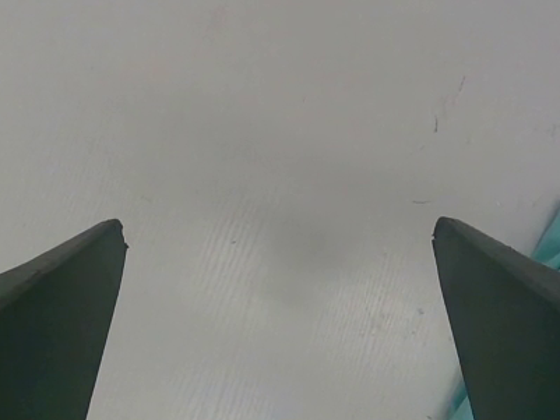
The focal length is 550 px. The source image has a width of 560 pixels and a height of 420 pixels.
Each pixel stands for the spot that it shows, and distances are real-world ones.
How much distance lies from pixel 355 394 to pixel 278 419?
6.6cm

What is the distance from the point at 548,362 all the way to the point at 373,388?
0.39 meters

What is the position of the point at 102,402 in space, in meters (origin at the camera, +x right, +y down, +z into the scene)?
(-0.147, 0.159, 0.463)

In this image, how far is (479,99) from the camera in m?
0.47

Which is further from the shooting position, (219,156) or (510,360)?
(219,156)

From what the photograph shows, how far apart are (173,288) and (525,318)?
39.5cm

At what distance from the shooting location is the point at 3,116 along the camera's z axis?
48.1cm

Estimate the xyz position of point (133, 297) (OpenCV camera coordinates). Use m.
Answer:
(-0.124, 0.074, 0.467)

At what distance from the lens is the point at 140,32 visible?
1.578ft

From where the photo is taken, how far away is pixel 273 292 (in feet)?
1.52

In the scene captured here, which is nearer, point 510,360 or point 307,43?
point 510,360

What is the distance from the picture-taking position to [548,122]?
0.46m

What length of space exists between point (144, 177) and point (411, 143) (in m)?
0.23

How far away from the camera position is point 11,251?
18.64 inches

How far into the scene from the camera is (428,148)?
1.528 ft

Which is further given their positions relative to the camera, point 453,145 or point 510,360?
point 453,145

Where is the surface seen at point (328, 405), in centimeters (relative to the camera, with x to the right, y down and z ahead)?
(4.0, 15.9, 45.7)

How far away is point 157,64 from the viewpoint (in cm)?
47.9

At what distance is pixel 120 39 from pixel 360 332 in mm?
332

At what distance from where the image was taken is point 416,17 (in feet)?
1.55

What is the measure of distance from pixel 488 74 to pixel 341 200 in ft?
0.56
